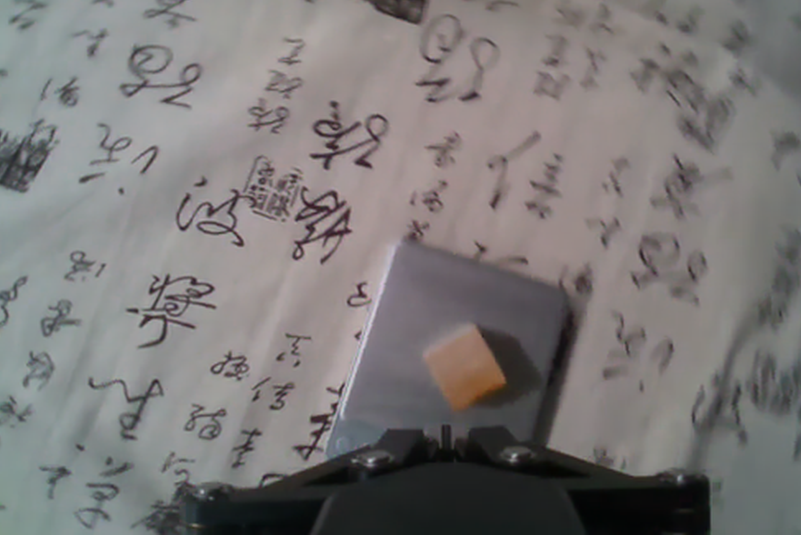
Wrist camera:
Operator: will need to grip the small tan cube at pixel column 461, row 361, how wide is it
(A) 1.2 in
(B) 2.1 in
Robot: A
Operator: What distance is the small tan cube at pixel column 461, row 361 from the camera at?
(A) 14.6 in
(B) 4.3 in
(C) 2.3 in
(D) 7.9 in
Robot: A
